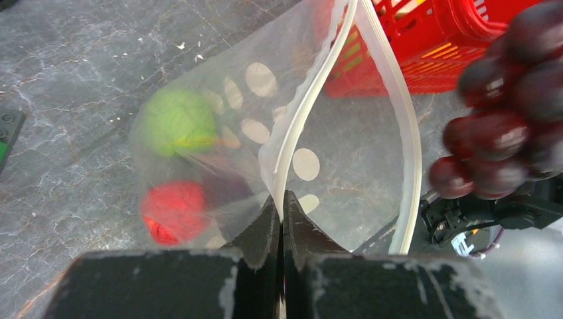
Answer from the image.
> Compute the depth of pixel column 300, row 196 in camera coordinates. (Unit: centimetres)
39 cm.
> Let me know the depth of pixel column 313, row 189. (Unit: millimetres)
402 mm.
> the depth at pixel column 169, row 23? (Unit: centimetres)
35 cm.
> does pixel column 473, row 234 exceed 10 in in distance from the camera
Yes.
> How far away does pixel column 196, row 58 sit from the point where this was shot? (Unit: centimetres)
36 cm.
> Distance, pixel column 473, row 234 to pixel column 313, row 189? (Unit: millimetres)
340 mm.
